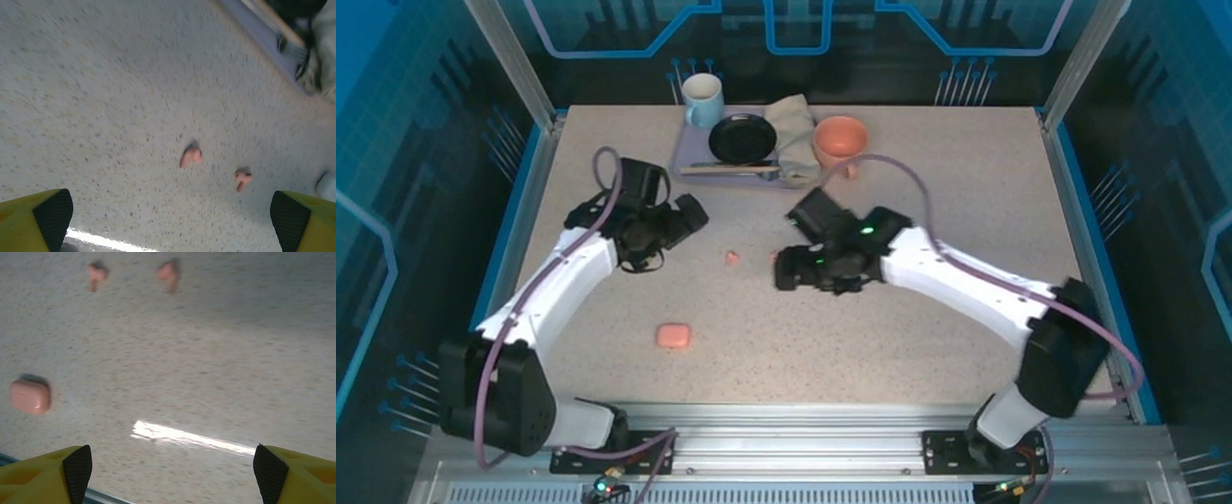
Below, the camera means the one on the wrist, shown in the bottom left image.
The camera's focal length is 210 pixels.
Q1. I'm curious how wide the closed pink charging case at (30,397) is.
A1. About 5.6cm.

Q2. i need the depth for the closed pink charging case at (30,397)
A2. About 27.6cm.

